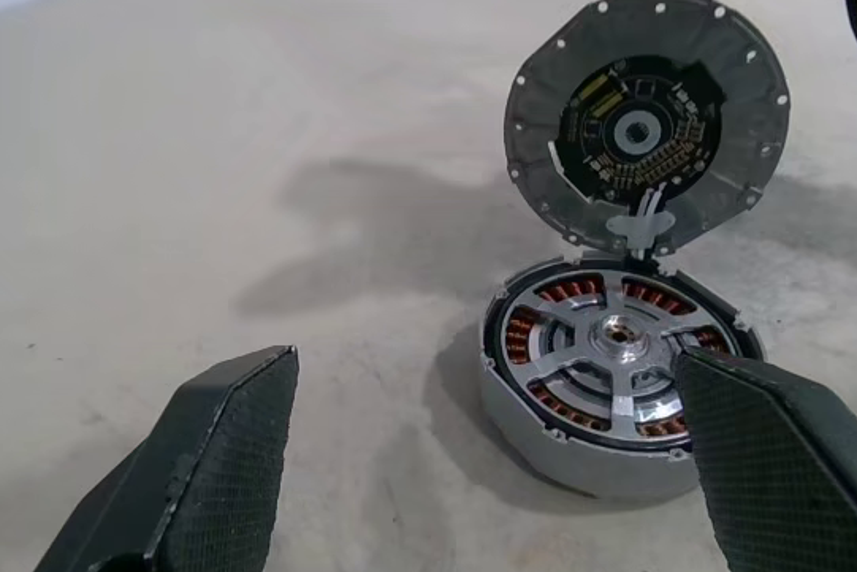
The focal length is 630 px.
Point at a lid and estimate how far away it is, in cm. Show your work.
Position in the image: (647, 116)
Edge pixels: (520, 189), (770, 51)
Size in the image = √((770 - 520)² + (189 - 51)²) = 286 px
Physical size ≈ 8.8 cm
Distance from the camera = focal length × physical size / size in the image = 630 × 8.8 / 286 = 19.4 cm
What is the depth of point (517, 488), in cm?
18.1
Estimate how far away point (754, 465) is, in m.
0.079
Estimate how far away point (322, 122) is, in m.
0.360
